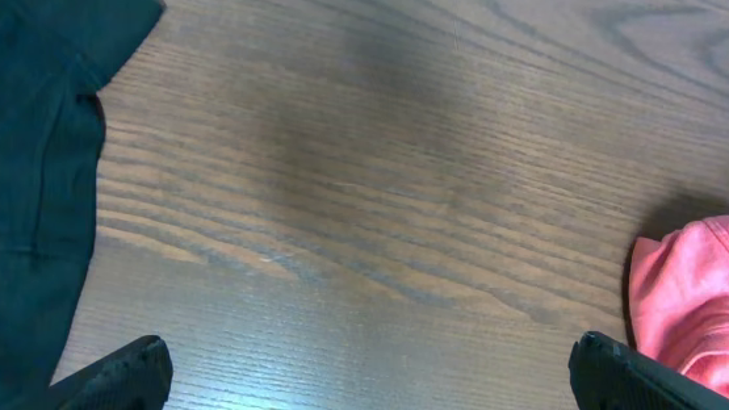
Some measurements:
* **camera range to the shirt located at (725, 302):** 264 millimeters.
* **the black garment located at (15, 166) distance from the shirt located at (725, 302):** 453 millimeters.
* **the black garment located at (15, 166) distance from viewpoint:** 264 millimeters.
